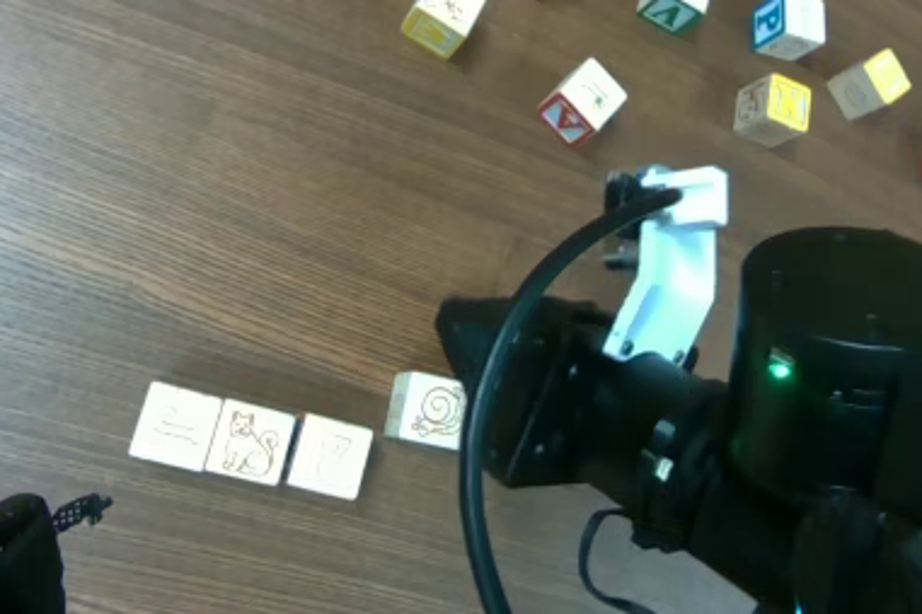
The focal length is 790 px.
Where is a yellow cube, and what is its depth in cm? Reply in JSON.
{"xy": [773, 100], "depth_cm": 45.2}
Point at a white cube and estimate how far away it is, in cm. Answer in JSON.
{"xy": [332, 448], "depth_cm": 33.1}
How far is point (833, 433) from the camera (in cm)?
19.9
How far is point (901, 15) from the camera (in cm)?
54.7
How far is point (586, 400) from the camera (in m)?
0.29
